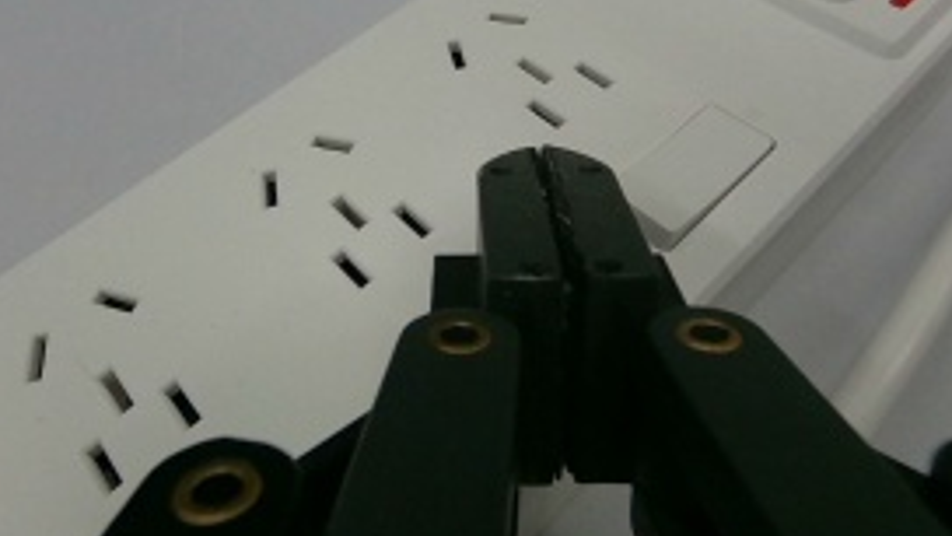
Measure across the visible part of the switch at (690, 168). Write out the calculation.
Real size ≈ 1.4 cm
Edges: (662, 140), (719, 197)
Size in pixels = √((719 - 662)² + (197 - 140)²) = 81 px
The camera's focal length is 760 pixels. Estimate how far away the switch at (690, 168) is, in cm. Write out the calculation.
Depth = focal length × real size / size in pixels = 760 × 1.4 / 81 = 13.1 cm
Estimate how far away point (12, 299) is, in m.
0.122
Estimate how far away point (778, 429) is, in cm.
5.8
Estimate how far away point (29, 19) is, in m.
0.207
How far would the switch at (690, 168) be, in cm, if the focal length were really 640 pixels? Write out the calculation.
Depth = focal length × real size / size in pixels = 640 × 1.4 / 81 = 11.1 cm
